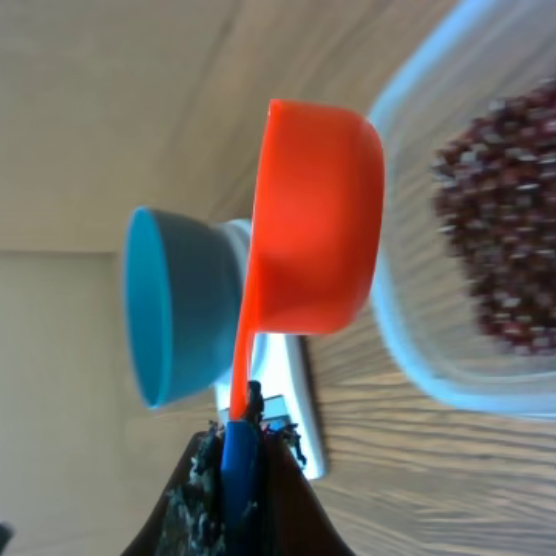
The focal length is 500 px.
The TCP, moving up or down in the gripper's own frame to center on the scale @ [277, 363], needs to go 0.15 metres down.
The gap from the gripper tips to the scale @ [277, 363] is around 0.29 metres.
